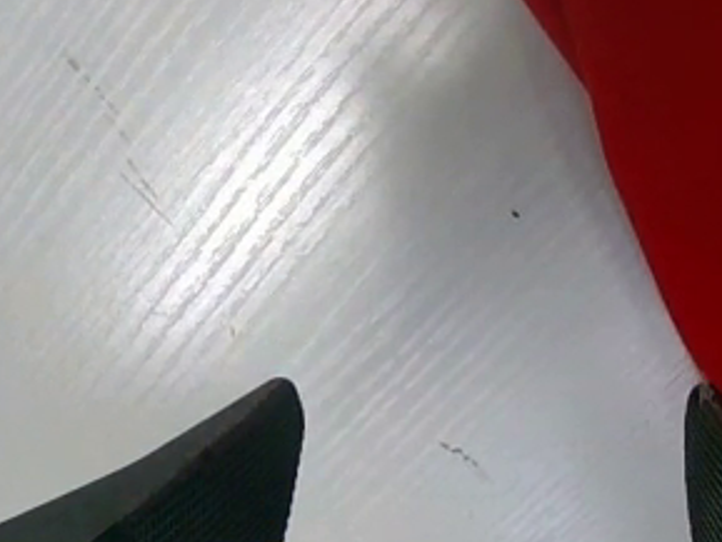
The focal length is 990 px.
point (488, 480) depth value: 26 centimeters
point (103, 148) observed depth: 25 centimeters
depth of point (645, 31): 22 centimeters
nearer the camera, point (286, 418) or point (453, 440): point (286, 418)
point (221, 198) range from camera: 25 centimeters
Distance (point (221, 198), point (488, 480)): 10 centimeters
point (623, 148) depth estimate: 23 centimeters
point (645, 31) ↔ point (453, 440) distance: 12 centimeters
